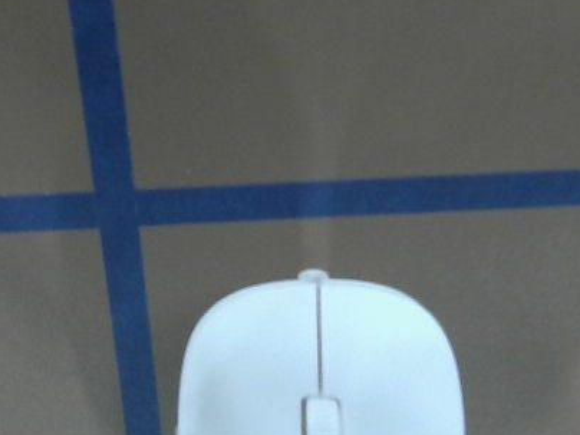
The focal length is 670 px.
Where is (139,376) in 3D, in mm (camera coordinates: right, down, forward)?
(-42, 44, 186)

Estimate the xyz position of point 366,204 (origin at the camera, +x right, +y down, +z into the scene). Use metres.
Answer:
(0.020, -0.003, 0.171)

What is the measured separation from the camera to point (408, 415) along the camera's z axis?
0.133 m

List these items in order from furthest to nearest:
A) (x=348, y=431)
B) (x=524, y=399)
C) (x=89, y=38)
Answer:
(x=524, y=399), (x=89, y=38), (x=348, y=431)

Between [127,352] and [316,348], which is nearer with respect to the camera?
[316,348]

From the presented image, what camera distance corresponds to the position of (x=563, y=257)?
0.180m

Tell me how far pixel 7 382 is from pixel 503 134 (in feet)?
0.485

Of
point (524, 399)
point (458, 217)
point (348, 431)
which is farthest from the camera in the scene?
point (524, 399)

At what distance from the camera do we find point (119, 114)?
15.9 cm

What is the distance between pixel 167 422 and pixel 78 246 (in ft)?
0.191

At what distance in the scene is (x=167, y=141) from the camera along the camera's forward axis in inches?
6.37

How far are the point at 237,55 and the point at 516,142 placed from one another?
0.072 meters

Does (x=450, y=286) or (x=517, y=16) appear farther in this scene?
(x=450, y=286)

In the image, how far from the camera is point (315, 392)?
0.427ft

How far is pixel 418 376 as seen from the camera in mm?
135

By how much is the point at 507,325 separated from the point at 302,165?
74 millimetres

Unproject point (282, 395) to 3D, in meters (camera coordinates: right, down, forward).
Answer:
(-0.002, 0.034, 0.130)

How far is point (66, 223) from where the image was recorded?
0.552 ft

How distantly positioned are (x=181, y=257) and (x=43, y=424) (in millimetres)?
66

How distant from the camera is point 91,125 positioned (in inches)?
6.27

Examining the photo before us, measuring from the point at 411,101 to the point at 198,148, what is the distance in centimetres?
5.3

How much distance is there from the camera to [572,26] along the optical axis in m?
0.157

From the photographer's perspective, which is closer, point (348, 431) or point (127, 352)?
point (348, 431)
